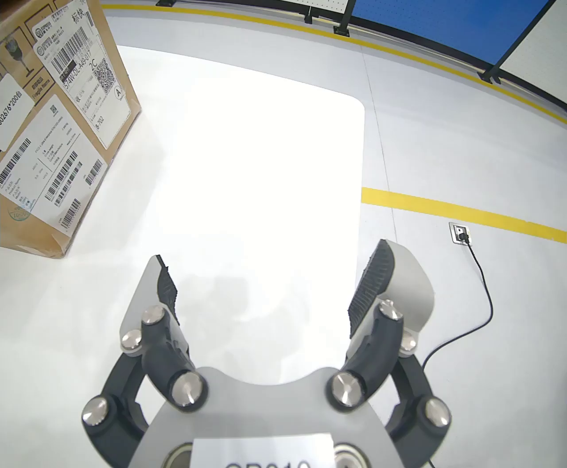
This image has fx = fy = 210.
i need the depth for pixel 402,182
[centimeters]
Answer:
112.9cm
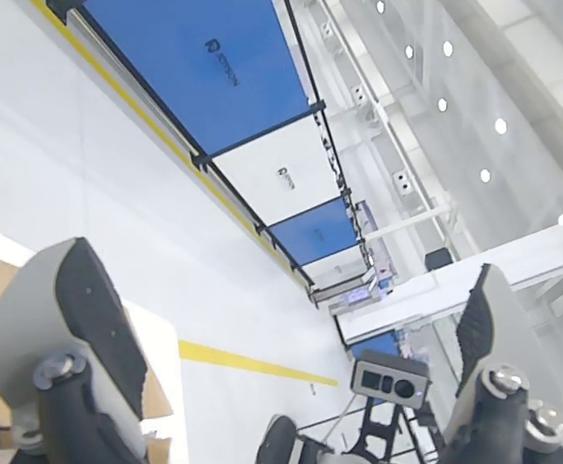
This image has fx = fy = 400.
i need the depth for pixel 304,173
[centimeters]
Answer:
358.4cm
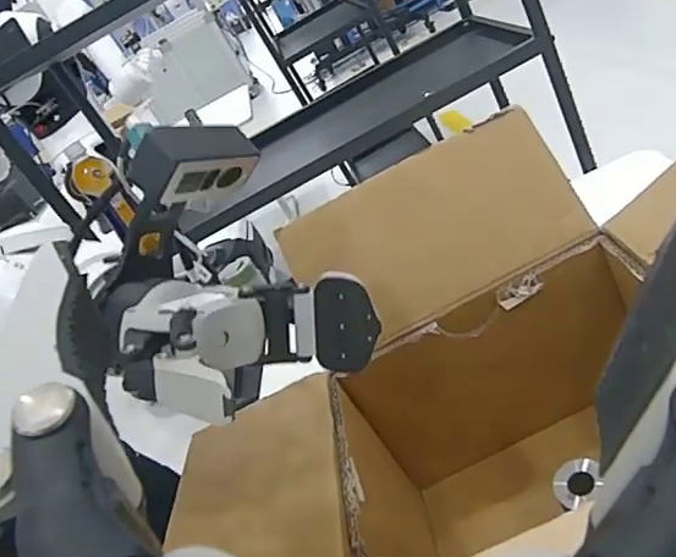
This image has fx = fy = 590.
i need the depth for pixel 170,351
[centimeters]
Answer:
31.3cm
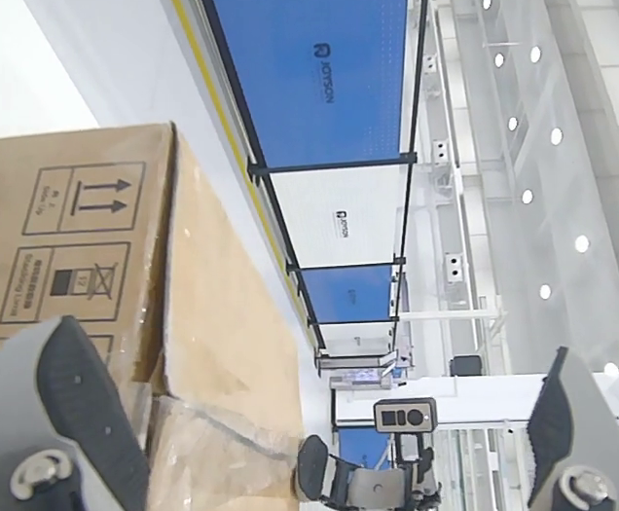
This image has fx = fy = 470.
i need the depth for pixel 433,71
[centimeters]
Answer:
700.9cm
